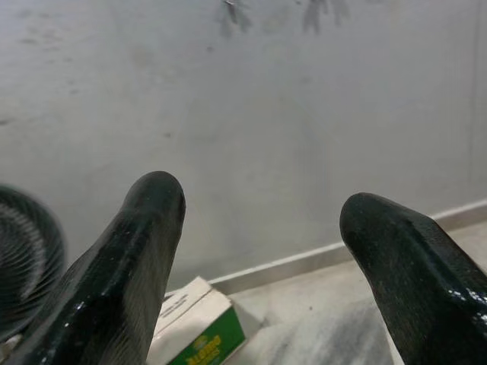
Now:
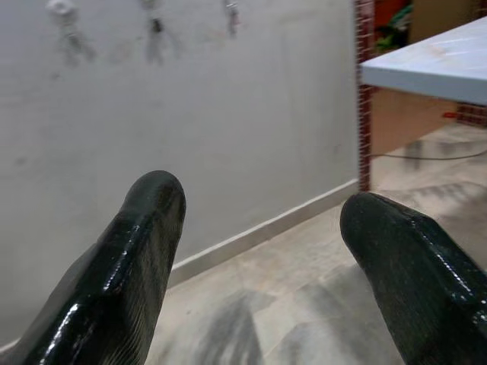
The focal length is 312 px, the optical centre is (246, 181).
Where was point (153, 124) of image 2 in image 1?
[299, 102]
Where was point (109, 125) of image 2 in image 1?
[254, 102]
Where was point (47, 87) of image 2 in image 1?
[200, 59]
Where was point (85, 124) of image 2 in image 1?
[231, 99]
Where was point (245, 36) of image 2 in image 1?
out of view
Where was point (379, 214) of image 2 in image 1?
on the gripper
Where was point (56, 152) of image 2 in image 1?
[201, 127]
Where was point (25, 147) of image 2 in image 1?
[175, 120]
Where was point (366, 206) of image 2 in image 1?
on the gripper
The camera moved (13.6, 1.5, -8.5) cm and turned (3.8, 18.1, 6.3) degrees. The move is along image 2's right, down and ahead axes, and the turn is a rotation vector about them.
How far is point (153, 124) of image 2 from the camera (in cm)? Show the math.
Same point in image 1: (299, 102)
Lens distortion: small
Corrected for the turn = (299, 102) rotated by (-3.8, -18.1, -6.3) degrees = (192, 124)
Disparity in x = 192 - 153 = 39 px
Pixels from centre = 192 - 246 = -54 px
Depth = (focal length * move right - pixels from centre * move ahead) / disparity = (312 * 13.6 - (-54) * (-8.5)) / 39 = (4243.2 - 459) / 39 = 3784.2 / 39 = 97.0 cm
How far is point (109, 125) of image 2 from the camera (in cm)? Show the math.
Same point in image 1: (254, 102)
Lens distortion: small
Corrected for the turn = (254, 102) rotated by (-3.8, -18.1, -6.3) degrees = (146, 126)
Disparity in x = 146 - 109 = 37 px
Pixels from centre = 146 - 246 = -100 px
Depth = (focal length * move right - pixels from centre * move ahead) / disparity = (312 * 13.6 - (-100) * (-8.5)) / 37 = (4243.2 - 850) / 37 = 3393.2 / 37 = 91.7 cm
